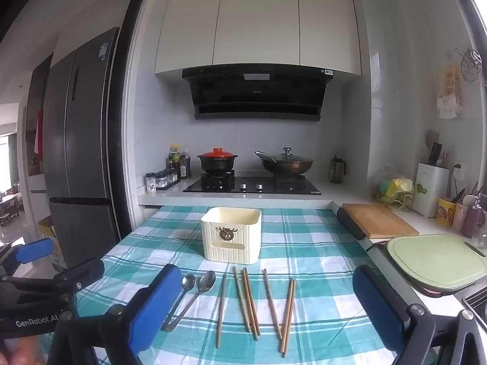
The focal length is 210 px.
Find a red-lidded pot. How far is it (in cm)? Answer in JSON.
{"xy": [218, 161], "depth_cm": 117.8}
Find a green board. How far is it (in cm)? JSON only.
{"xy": [439, 262], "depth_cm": 41.5}
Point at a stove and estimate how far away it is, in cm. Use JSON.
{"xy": [212, 182], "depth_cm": 120.7}
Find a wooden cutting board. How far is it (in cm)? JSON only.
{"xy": [377, 220], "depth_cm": 68.9}
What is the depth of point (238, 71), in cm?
99.4
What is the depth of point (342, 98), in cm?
134.9
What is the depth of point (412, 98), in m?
0.784
